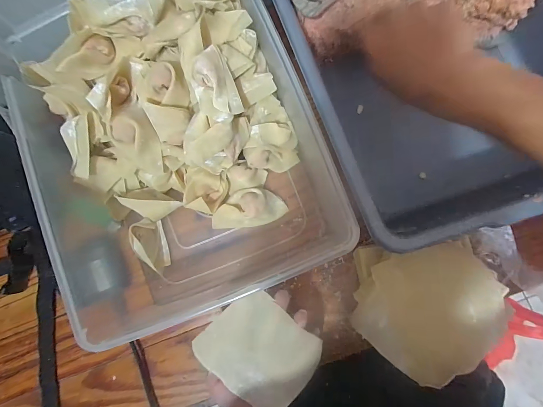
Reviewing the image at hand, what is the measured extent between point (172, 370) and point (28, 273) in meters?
0.254

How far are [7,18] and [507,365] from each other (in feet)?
4.477

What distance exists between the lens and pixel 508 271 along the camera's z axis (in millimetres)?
333

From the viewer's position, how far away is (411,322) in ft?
0.963

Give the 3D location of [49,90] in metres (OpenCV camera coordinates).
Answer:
(-0.239, -0.122, 0.300)

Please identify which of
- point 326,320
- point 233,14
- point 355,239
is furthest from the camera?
point 326,320

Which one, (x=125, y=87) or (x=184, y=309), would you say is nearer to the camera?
(x=125, y=87)

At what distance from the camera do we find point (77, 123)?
324 mm

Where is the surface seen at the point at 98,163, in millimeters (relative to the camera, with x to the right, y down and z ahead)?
(-212, -48, 341)

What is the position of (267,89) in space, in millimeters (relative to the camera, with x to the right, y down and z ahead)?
(-5, -137, 340)

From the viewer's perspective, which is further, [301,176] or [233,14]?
[301,176]

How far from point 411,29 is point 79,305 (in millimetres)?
449

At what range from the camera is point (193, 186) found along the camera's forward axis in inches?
14.22

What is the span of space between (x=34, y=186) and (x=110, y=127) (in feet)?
0.316

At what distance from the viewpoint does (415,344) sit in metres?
0.293

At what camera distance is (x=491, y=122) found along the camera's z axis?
231 millimetres

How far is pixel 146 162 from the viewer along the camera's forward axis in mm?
333

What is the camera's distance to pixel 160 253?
1.255ft

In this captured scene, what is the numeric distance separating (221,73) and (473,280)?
34.2cm

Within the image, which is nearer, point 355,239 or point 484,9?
point 355,239

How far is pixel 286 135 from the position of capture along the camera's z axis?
1.205 ft

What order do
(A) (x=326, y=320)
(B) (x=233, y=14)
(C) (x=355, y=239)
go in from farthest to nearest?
(A) (x=326, y=320) → (B) (x=233, y=14) → (C) (x=355, y=239)

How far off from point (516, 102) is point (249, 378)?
1.168 ft
